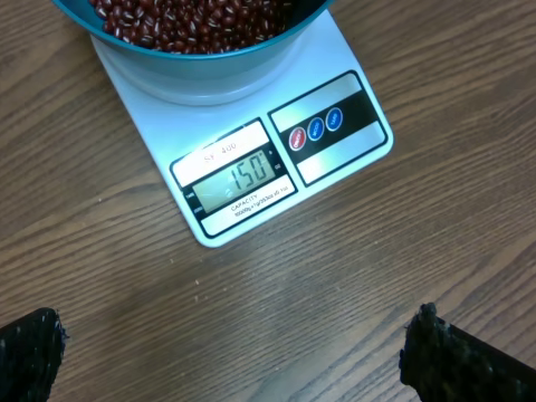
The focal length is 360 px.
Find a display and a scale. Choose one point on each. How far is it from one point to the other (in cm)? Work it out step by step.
Display: pixel (247, 173), depth: about 23.7 cm
Scale: pixel (252, 144), depth: about 23.7 cm
Gap in the image plane: about 1.9 cm
Depth gap = 23.7 - 23.7 = 0.0 cm
Total distance = sqrt(gap in the image plane^2 + depth gap^2) = sqrt(1.9^2 + 0.0^2) = 1.9 cm
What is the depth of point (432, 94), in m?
0.27
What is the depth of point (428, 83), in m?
0.27
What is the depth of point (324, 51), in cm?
24.2
